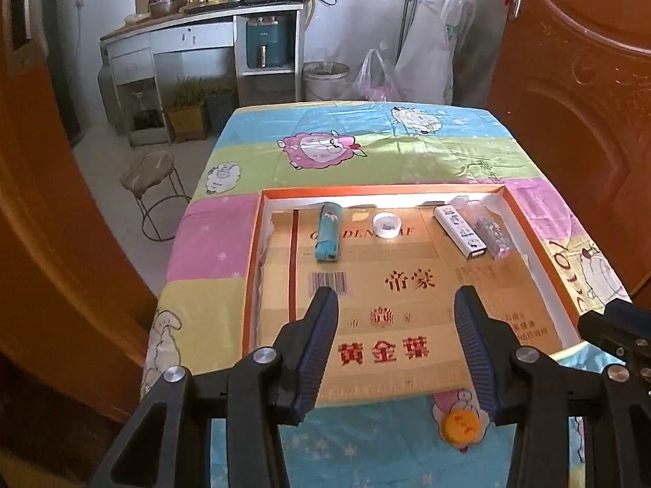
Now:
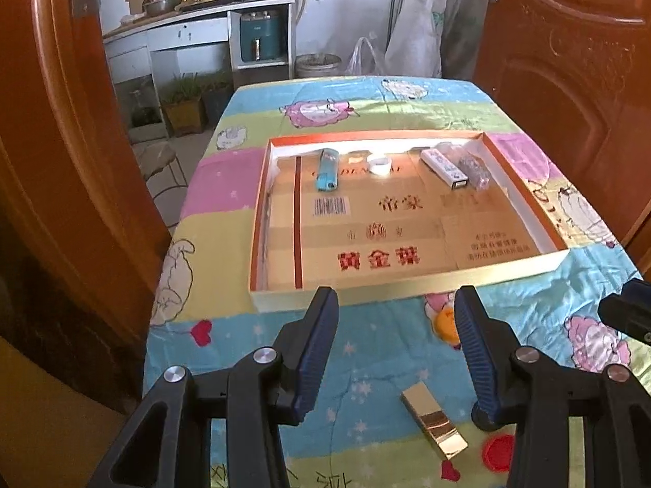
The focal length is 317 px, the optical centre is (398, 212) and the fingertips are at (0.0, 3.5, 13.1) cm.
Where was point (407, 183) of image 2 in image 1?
[418, 251]
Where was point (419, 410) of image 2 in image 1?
out of view
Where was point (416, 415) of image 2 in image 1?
out of view
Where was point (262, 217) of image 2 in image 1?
[253, 293]
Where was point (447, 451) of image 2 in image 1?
out of view
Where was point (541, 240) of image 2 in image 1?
[560, 321]
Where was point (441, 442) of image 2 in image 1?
out of view
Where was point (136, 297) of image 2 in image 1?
[121, 374]
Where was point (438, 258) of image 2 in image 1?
[449, 350]
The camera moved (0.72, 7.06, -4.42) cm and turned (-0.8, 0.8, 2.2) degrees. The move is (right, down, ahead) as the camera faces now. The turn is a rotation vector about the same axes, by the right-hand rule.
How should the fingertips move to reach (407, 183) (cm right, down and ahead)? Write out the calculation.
Same point in image 1: (418, 251)
Lens distortion: small
With the camera's turn undone = (418, 251) rotated by (0.8, -0.8, -2.2) degrees = (415, 246)
Shift in y = 246 − 183 = 63 px
Pixels from centre = 246 − 212 = 34 px
Depth = (focal length × move down − pixels from centre × move ahead) / shift = (317 × 7.06 − 34 × (-4.42)) / 63 = (2238.02 − (-150.28)) / 63 = 2388.3 / 63 = 37.9 cm
Right of the camera = (x − centre x) × depth / focal length = (407 − 398) × 37.9 / 317 = 1.1 cm
Down from the camera = (y − centre y) × depth / focal length = (183 − 212) × 37.9 / 317 = -3.5 cm
Offset = (right, down, depth) − fingertips = (1.1, -3.5, 37.9) − (0.0, 3.5, 13.1) = (1.1, -7.0, 24.8) cm
Between the fingers? no
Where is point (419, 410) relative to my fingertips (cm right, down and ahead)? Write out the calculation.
Same point in image 1: out of view, so can't triangulate
Depth by eye ≈ 18.7 cm
Right of the camera ≈ 1.4 cm
Down from the camera ≈ 13.6 cm
Offset = (right, down, depth) − fingertips = (1.4, 13.6, 18.7) − (0.0, 3.5, 13.1) = (1.4, 10.1, 5.6) cm
Between the fingers? no
